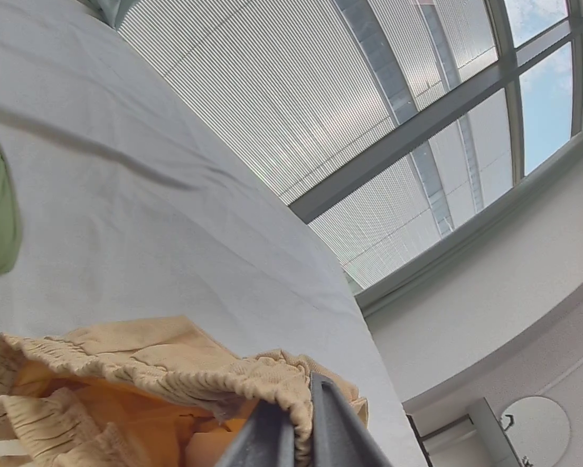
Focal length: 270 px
How far off is the spot at (491, 130) from whoever took this picture?
(A) 1.05 m
(B) 1.53 m
B
Out of the spot at (329, 276) and the spot at (84, 238), which one is the farther away?
(A) the spot at (329, 276)
(B) the spot at (84, 238)
A
Say the depth of the spot at (242, 323).
(A) 0.48 m
(B) 0.34 m
(C) 0.68 m
A
hey which is further back, the spot at (538, 124) or the spot at (424, 55)
(A) the spot at (538, 124)
(B) the spot at (424, 55)
A
